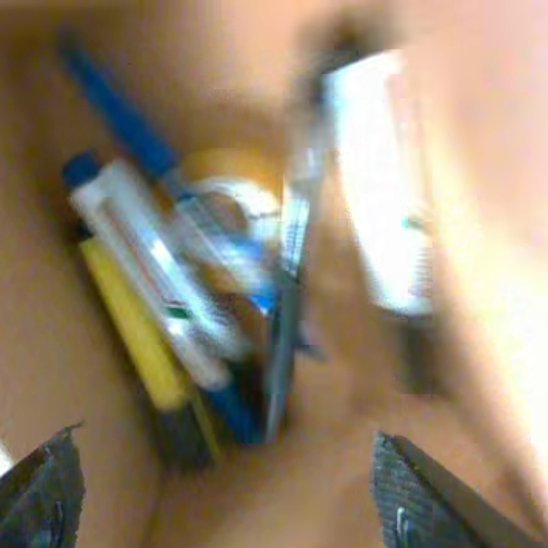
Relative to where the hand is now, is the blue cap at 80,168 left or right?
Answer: Left
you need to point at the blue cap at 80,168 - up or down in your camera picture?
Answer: Up
